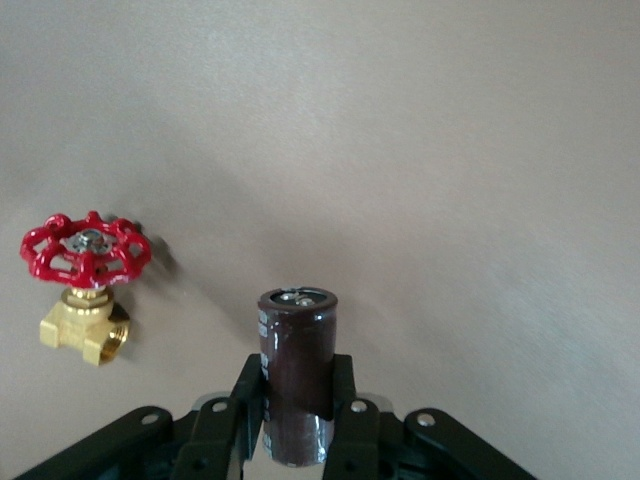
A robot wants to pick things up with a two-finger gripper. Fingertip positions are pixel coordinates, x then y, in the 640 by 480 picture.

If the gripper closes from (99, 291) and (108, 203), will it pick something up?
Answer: Yes

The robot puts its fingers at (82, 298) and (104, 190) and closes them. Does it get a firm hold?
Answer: Yes

